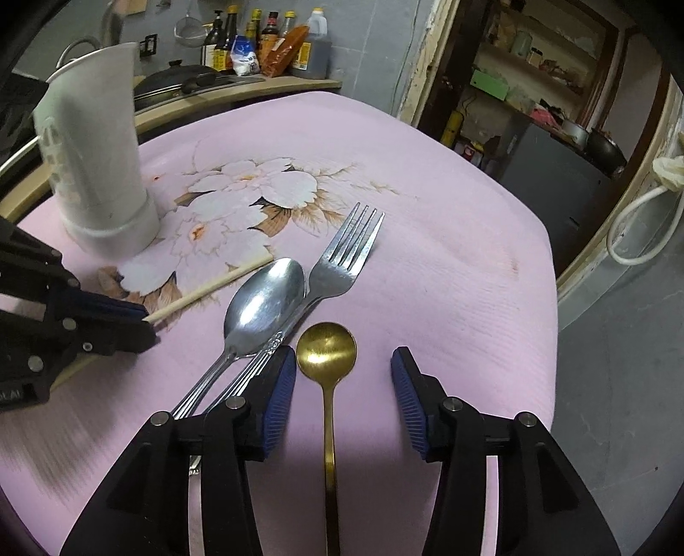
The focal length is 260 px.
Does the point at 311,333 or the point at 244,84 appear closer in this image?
the point at 311,333

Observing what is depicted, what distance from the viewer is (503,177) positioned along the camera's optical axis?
0.850 meters

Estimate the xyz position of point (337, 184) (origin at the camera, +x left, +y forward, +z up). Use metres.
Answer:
(0.001, 0.210, 0.085)

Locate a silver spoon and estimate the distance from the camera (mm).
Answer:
[264, 308], 118 mm

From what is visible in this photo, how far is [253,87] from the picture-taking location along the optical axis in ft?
1.482

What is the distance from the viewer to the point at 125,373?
0.301 feet

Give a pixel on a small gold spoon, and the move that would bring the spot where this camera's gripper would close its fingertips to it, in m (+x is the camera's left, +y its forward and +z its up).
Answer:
[328,347], offset (0.006, -0.014, 0.009)

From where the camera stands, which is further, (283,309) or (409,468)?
(283,309)

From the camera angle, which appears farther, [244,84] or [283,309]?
[244,84]

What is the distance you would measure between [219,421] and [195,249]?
113 mm

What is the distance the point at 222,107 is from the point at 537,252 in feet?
1.897

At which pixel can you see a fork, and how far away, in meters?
(350,243), 0.157 meters

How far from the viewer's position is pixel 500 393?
0.382 feet

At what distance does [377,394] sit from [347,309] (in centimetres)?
4.7

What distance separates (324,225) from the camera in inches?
7.09

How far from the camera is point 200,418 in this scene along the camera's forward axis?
68 mm

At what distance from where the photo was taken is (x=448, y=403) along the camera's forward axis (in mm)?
74

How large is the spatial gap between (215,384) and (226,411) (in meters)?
0.041

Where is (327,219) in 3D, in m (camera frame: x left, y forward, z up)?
(0.008, 0.185, 0.048)

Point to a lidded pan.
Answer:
(180, 81)

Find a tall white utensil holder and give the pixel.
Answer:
[99, 162]

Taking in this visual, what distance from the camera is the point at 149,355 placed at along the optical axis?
10.2cm
